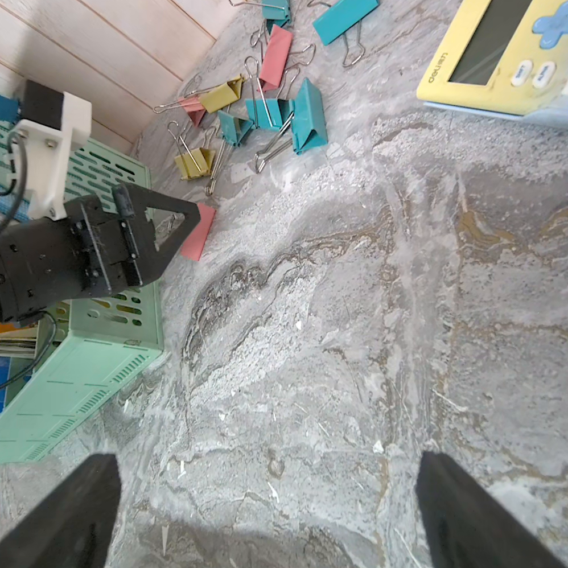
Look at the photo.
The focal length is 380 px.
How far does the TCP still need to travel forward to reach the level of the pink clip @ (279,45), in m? 0.337 metres.
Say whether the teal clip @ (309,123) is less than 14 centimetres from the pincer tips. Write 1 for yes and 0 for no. 0
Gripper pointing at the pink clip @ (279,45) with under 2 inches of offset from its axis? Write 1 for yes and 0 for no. 0
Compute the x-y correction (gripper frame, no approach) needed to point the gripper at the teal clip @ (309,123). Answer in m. Right by 0.027 metres, then up by 0.041 metres.
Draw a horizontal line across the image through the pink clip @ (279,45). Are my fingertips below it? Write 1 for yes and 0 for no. 1.
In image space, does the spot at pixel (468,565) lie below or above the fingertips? Below.
